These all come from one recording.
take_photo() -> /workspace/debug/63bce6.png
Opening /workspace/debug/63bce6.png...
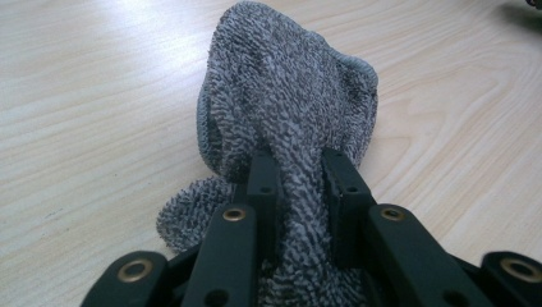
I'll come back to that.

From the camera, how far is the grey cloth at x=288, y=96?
It's roughly 96 millimeters from the lens.
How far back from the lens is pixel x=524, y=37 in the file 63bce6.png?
Somewhere near 269 millimeters.
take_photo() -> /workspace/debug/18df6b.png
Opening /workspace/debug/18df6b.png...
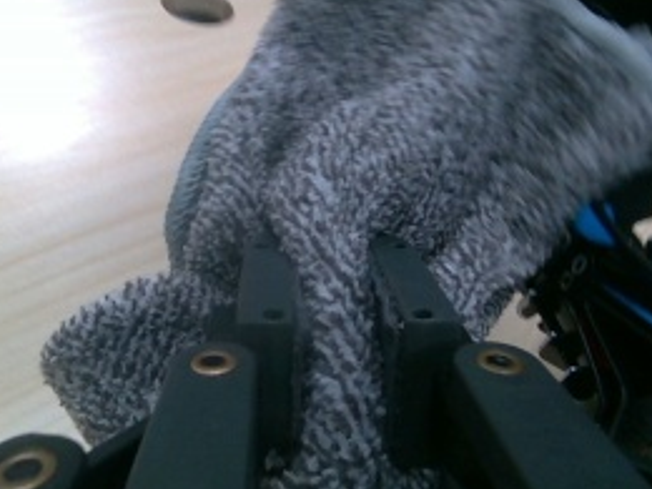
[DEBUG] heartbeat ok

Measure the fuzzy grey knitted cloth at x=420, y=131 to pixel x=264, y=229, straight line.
Best guess: 33 millimeters.
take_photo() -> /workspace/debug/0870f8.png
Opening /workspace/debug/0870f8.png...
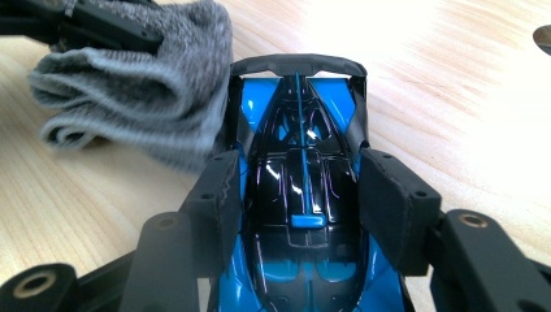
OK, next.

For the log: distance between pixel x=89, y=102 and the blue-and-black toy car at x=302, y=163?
I get 106 millimeters.
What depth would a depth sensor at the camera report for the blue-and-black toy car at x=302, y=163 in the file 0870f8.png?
It's 95 millimeters away.
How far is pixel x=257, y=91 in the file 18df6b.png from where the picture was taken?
Pixel x=257, y=91 in the file 18df6b.png sits about 108 millimeters away.
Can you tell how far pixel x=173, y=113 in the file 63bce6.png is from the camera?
Its depth is about 163 millimeters.
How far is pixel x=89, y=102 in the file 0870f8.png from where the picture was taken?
131 millimeters from the camera.
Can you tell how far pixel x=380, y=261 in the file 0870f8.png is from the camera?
The depth is 82 millimeters.
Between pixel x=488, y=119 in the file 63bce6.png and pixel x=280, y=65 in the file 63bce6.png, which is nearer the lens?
Pixel x=280, y=65 in the file 63bce6.png is closer.
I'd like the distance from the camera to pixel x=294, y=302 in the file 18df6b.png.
I'd say 81 millimeters.
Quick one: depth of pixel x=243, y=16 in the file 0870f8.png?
Depth: 222 millimeters.
